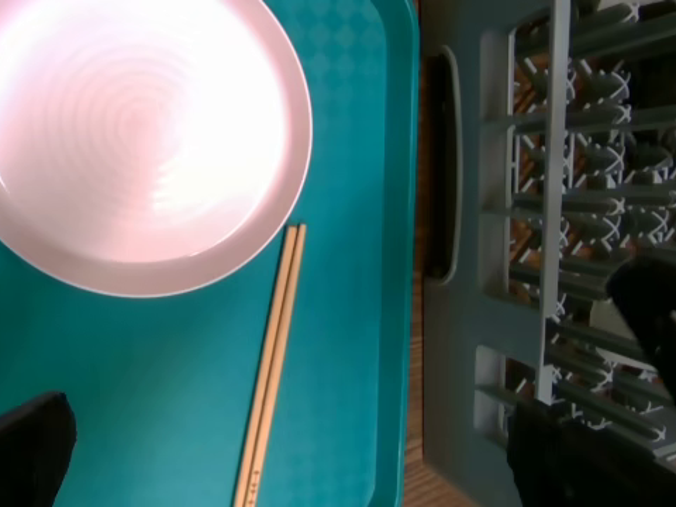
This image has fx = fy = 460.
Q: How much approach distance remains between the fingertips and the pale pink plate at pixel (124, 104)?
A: 19.0 centimetres
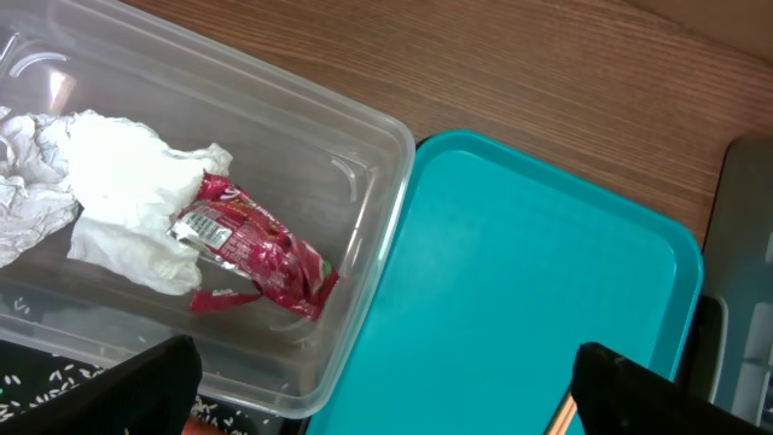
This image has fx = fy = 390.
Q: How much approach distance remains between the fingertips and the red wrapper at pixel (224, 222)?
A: 15.2 centimetres
